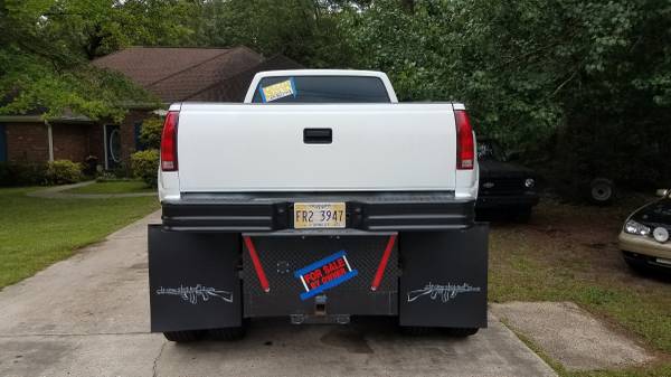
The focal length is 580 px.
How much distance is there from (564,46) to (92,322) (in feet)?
22.7

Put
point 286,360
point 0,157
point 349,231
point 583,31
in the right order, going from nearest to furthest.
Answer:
point 349,231 < point 286,360 < point 583,31 < point 0,157

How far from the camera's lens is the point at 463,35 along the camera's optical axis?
28.1 feet

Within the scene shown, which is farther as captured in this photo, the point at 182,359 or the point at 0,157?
the point at 0,157

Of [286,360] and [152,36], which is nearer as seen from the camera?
[286,360]

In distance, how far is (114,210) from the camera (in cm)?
1335

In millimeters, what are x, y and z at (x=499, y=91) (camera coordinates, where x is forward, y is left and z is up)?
(8352, -2374, 1410)

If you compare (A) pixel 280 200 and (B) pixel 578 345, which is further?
(B) pixel 578 345

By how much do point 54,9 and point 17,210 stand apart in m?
5.50

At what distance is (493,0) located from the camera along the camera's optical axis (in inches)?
316

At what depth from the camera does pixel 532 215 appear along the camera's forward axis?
40.4 feet

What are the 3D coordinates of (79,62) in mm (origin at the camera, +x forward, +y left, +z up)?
(14969, 6637, 3282)

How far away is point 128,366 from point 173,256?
944 mm

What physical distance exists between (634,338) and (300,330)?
2.91 meters

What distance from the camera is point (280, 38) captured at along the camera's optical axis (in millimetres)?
29047

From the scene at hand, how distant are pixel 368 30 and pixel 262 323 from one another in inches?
301

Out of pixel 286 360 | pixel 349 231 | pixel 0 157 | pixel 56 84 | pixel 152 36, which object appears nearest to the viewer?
pixel 349 231

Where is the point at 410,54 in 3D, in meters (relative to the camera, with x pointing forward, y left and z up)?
(10.16, -1.33, 2.36)

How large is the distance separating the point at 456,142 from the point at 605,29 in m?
4.55

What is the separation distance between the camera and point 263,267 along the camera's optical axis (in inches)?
159

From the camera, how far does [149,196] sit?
53.2 ft

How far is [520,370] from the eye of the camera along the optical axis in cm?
417

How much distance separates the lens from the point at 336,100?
20.0 feet
